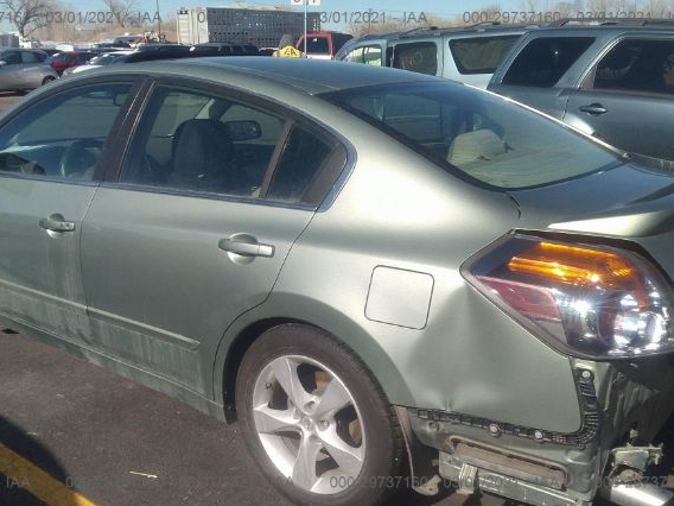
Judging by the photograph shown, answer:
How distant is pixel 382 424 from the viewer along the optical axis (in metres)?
2.57

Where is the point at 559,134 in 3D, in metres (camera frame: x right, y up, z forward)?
(0.98, 0.52, 3.48)

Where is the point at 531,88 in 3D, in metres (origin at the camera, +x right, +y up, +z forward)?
(1.79, 1.52, 7.34)

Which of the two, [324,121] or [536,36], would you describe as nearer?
[324,121]

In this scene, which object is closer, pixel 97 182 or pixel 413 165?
pixel 413 165

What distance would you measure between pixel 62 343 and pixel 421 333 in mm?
2081

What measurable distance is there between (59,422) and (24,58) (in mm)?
29626

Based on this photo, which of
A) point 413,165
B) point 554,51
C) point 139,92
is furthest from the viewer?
point 554,51

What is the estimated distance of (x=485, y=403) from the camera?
2380 mm

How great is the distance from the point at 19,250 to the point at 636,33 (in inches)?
215

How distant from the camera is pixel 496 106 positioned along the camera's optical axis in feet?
11.8

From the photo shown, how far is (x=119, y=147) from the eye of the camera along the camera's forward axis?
3.44 meters

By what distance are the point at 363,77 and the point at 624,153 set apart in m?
1.18

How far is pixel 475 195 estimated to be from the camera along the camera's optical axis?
2546 mm

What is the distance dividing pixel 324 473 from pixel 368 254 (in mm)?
884

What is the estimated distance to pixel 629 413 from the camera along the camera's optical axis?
237cm

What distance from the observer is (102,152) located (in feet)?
11.5

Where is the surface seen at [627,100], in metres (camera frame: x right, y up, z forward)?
(2.45, 1.28, 6.71)

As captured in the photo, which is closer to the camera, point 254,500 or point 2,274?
point 254,500

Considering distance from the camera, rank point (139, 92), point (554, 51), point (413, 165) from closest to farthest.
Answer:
point (413, 165) → point (139, 92) → point (554, 51)

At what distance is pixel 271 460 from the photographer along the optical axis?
9.77 feet

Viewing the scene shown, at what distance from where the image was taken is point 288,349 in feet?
9.10

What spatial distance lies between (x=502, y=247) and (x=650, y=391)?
64 cm
